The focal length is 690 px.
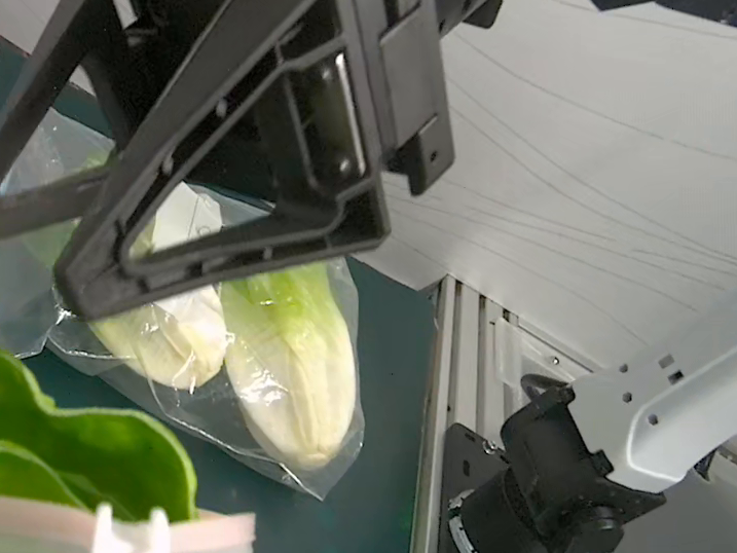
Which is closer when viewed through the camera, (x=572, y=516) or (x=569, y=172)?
(x=572, y=516)

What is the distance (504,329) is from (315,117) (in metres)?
0.688

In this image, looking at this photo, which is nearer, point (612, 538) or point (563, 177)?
point (612, 538)

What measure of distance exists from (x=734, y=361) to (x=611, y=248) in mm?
349

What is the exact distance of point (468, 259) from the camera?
0.834 m

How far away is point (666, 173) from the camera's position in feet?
2.476

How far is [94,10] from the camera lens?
6.63 inches

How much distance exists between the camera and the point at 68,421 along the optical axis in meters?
0.120

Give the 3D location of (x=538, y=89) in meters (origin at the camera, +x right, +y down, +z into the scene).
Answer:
(0.144, -0.163, 0.722)

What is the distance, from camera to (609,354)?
880 mm

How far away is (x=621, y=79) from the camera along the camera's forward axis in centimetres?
71.0

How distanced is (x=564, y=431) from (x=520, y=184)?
1.029ft

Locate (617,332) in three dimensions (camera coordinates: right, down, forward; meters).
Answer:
(0.245, 0.055, 0.861)

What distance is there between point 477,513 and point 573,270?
334 mm

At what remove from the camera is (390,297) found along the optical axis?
2.488 ft

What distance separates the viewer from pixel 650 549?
2.381ft

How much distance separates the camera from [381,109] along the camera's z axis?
6.70 inches

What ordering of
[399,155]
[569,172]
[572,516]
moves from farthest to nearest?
[569,172] > [572,516] > [399,155]

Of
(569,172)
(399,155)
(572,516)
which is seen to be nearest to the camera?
(399,155)

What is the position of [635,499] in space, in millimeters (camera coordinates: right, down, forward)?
(156, 131, 517)

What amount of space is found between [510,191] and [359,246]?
2.061ft

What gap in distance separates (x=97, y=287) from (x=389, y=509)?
1.543 ft
